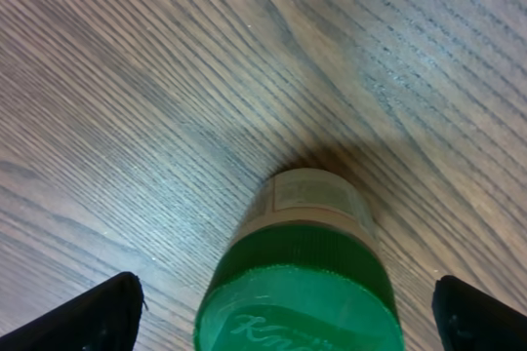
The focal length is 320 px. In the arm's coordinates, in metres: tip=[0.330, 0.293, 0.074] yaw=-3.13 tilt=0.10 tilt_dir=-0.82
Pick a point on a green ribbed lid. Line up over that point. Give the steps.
Green ribbed lid: pixel (300, 297)
Spot straight below the gripper: (289, 290)
Error right in the picture ≈ 0.004 m
Error up in the picture ≈ 0.005 m (as if seen from straight overhead; perspective puts the point's pixel below the landing spot)
Picture right, in the arm's axes = (cos(yaw), sin(yaw)) = (cos(-3.13), sin(-3.13)) = (-1.000, -0.012)
Picture up, in the arm's axes = (-sin(yaw), cos(yaw)) = (0.012, -1.000)
Move = error right × picture right + error up × picture up = 0.004 × (-1.000, -0.012) + 0.005 × (0.012, -1.000) = (-0.004, -0.005) m
New position = tip + move = (0.330, 0.293) + (-0.004, -0.005) = (0.326, 0.288) m
Distance to move = √((-0.004)² + (-0.005)²) = 0.006 m
Lined up before the move (within 0.02 m)? 0.006 < 0.02, so yes
